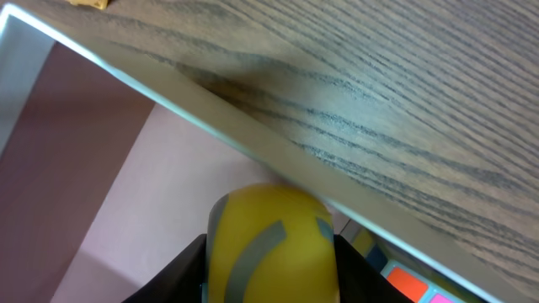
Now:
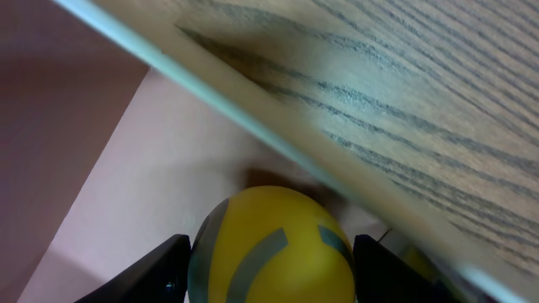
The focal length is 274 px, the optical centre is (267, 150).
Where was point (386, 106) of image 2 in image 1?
[361, 127]
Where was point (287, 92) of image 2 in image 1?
[283, 117]
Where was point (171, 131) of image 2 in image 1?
[193, 148]
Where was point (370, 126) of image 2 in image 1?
[349, 143]
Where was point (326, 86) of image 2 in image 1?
[313, 112]
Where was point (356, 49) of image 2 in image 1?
[336, 84]
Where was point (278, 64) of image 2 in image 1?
[276, 96]
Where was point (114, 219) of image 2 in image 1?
[145, 220]
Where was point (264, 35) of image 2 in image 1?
[265, 75]
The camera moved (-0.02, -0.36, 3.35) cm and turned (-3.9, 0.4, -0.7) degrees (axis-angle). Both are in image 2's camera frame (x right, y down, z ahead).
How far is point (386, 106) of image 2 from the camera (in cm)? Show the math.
In image 1: (361, 127)
Lens distortion: small
Without the rotation = (361, 127) rotated by (3.9, -0.4, 0.7) degrees = (360, 109)
Shift in x = 360 − 386 = -26 px
Pixels from centre = 360 − 267 = 93 px
Depth = (focal length × move right − pixels from centre × move ahead) ÷ shift = (274 × (-0.02) − 93 × 3.35) ÷ (-26) = (-5.48 − 311.55) ÷ (-26) = -317.03 ÷ (-26) = 12.2 cm
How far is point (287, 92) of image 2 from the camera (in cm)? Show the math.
In image 1: (283, 117)
Lens distortion: small
Without the rotation = (283, 117) rotated by (3.9, -0.4, 0.7) degrees = (282, 98)
Shift in y = 98 − 92 = 6 px, too small to triangulate
Depth ≈ 12.0 cm
